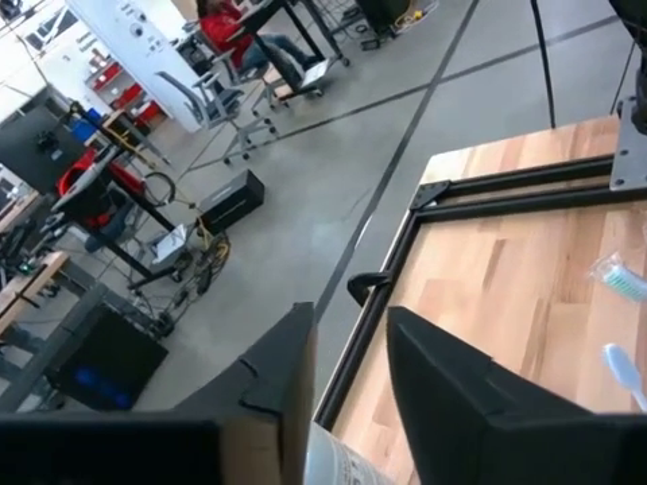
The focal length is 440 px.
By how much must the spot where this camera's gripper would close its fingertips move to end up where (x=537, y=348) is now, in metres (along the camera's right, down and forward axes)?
(0.229, 0.097, 0.377)

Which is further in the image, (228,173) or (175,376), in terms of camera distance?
(228,173)

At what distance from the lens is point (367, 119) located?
338.6cm

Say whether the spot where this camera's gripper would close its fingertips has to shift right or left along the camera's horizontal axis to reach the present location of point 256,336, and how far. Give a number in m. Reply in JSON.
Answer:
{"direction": "left", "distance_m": 0.366}

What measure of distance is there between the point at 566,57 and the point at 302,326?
9.445 ft

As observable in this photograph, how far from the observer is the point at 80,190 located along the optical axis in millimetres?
2982

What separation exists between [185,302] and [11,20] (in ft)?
13.496

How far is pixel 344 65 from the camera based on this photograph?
460.8cm

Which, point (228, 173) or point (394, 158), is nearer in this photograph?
point (394, 158)

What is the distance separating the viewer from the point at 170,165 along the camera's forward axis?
18.676 ft

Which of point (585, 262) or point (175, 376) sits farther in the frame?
point (175, 376)

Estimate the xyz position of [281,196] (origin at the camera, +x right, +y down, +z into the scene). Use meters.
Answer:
(-0.330, -0.358, 3.368)

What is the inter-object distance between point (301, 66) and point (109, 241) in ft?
8.699

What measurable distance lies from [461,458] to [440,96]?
3.150 metres

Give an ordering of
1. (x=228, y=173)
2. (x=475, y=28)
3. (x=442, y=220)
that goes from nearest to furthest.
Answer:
1. (x=442, y=220)
2. (x=475, y=28)
3. (x=228, y=173)

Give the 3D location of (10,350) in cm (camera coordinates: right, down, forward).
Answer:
(-217.8, 75.3, 293.5)

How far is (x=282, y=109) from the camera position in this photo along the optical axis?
486.3 centimetres

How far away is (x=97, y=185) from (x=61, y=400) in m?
1.513

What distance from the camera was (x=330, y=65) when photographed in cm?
474.3

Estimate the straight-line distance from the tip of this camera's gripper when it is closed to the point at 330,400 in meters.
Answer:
0.518

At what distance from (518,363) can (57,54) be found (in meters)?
6.035

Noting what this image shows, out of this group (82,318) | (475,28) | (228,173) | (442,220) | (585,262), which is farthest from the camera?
(228,173)

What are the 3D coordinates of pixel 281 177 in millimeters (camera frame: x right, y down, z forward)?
(-354, -541, 3616)

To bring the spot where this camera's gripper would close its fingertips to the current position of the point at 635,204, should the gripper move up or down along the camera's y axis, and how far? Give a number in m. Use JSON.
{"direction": "up", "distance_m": 0.067}

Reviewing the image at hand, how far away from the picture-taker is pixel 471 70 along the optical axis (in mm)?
2934

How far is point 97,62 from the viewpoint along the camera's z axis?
205.05 inches

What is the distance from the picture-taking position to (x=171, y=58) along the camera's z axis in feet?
15.238
